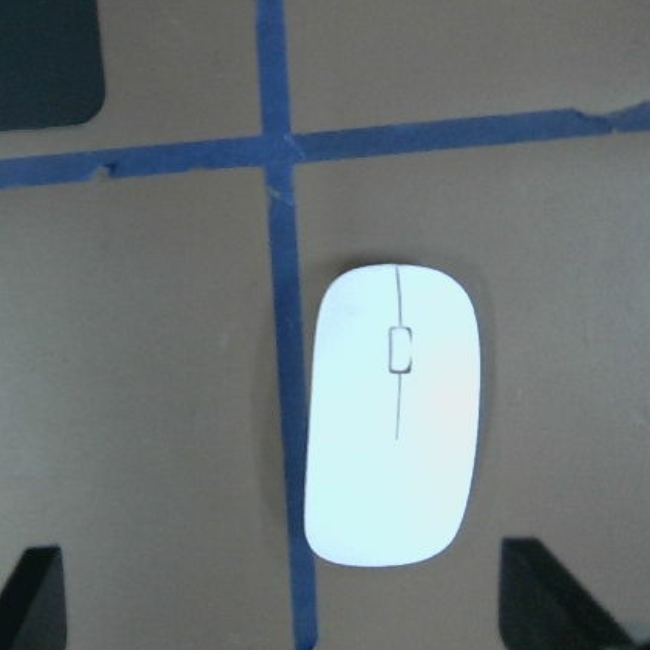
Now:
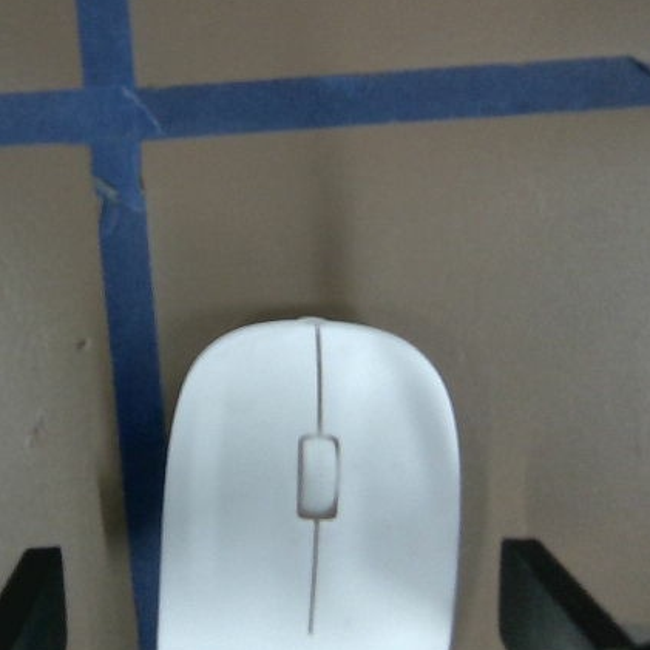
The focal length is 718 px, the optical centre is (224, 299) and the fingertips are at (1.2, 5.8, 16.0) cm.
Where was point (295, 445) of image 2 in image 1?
[386, 332]
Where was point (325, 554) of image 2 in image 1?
[405, 393]
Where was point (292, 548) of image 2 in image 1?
[386, 390]
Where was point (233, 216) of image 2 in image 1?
[346, 206]
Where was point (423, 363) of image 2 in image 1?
[458, 288]
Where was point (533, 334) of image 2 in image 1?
[521, 271]
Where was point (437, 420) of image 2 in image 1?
[467, 321]
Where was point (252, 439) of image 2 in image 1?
[360, 330]
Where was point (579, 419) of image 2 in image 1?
[550, 322]
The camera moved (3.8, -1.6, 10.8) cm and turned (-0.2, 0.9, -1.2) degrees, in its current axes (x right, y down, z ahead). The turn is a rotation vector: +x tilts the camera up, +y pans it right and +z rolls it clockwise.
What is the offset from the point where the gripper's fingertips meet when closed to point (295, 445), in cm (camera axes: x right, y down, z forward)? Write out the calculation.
Same point in image 1: (386, 332)
Lens distortion: small
With the camera's turn undone = (386, 332) rotated by (0.2, -0.9, 1.2) degrees = (373, 333)
Disparity in y = 333 - 445 = -112 px
Pixels from centre = 333 - 299 = 34 px
Depth = (focal length × move down - pixels from centre × move ahead) / disparity = (718 × (-1.6) - 34 × 10.8) / (-112) = (-1148.8 - 367.2) / (-112) = -1516 / (-112) = 13.5 cm
Right of the camera = (x - centre x) × depth / focal length = (295 - 224) × 13.5 / 718 = 1.3 cm
Down from the camera = (y - centre y) × depth / focal length = (445 - 299) × 13.5 / 718 = 2.7 cm
Offset = (right, down, depth) - fingertips = (1.3, 2.7, 13.5) - (1.2, 5.8, 16.0) = (0.1, -3.1, -2.5) cm
Is that point where the fingertips would close? no
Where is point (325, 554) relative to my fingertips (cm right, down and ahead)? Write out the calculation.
Same point in image 1: (405, 393)
Lens distortion: small
With the camera's turn undone = (405, 393) rotated by (0.2, -0.9, 1.2) degrees = (391, 394)
Disparity in y = 394 - 554 = -160 px
Pixels from centre = 394 - 299 = 95 px
Depth = (focal length × move down - pixels from centre × move ahead) / disparity = (718 × (-1.6) - 95 × 10.8) / (-160) = (-1148.8 - 1026) / (-160) = -2174.8 / (-160) = 13.6 cm
Right of the camera = (x - centre x) × depth / focal length = (325 - 224) × 13.6 / 718 = 1.9 cm
Down from the camera = (y - centre y) × depth / focal length = (554 - 299) × 13.6 / 718 = 4.8 cm
Offset = (right, down, depth) - fingertips = (1.9, 4.8, 13.6) - (1.2, 5.8, 16.0) = (0.7, -1.0, -2.4) cm
Is that point where the fingertips would close? maybe
